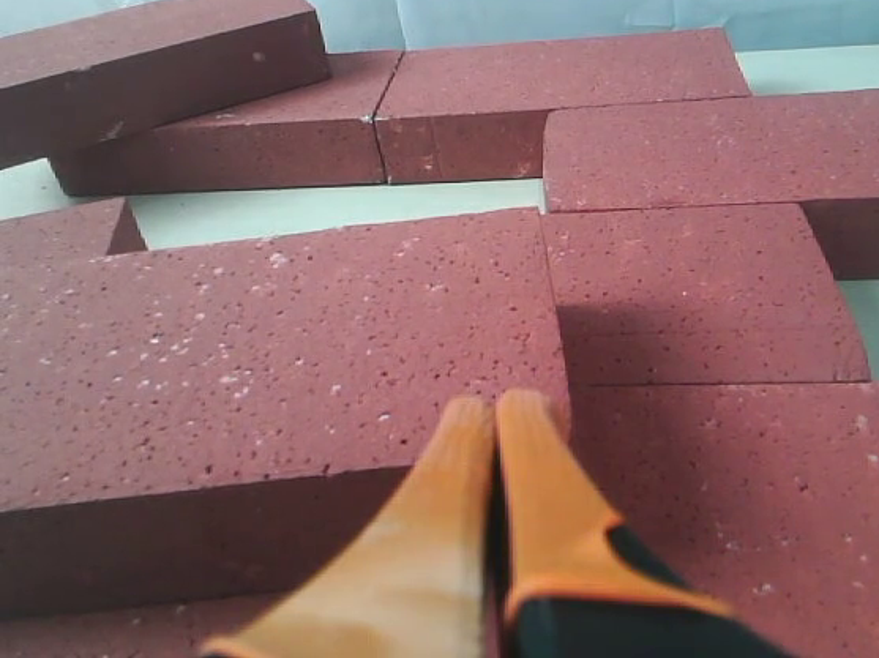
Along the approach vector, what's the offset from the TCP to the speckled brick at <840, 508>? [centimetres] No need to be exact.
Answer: 10
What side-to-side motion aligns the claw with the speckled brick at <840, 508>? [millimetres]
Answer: right: 106
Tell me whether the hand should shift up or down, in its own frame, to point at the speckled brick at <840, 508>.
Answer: down
